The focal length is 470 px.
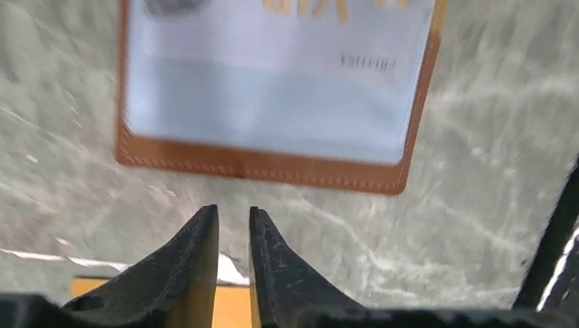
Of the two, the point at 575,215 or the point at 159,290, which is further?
the point at 575,215

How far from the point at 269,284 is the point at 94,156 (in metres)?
0.113

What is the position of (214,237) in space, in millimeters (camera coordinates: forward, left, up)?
(133, 22, -21)

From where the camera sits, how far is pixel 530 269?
0.207 m

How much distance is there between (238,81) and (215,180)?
0.042 m

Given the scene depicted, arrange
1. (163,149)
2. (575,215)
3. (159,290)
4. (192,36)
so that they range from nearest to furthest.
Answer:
(159,290) → (192,36) → (163,149) → (575,215)

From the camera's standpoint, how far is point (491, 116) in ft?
0.584

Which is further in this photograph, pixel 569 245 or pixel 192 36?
pixel 569 245

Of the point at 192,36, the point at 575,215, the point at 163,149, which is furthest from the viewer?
the point at 575,215

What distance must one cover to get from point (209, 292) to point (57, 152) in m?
0.089

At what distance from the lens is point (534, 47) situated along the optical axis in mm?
170

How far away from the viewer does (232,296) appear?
198 mm

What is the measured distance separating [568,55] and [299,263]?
13.4 cm

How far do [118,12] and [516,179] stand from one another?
160 mm

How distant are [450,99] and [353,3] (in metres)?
0.053

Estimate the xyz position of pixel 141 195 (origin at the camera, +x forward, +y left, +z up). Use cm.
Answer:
(17.8, 5.8, -1.2)

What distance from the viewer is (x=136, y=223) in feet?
0.600

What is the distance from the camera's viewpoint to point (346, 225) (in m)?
0.191

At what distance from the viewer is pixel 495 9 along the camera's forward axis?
163 millimetres

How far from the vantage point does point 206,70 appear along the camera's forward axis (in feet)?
0.502

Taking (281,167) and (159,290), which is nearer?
(159,290)

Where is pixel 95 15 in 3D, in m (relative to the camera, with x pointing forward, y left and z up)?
(0.152, 0.065, 0.050)

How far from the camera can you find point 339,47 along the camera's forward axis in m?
0.154
